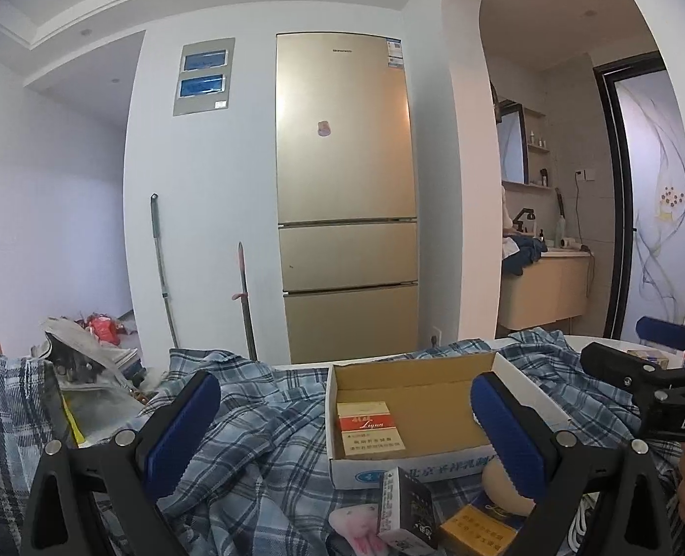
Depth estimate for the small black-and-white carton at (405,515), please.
About 15 centimeters

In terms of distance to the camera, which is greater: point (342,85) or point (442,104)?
Point (442,104)

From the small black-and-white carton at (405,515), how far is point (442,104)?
About 157 centimeters

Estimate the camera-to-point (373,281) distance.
About 114 centimeters

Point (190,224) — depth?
About 146 centimeters

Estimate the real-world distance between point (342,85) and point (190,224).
About 104 centimeters

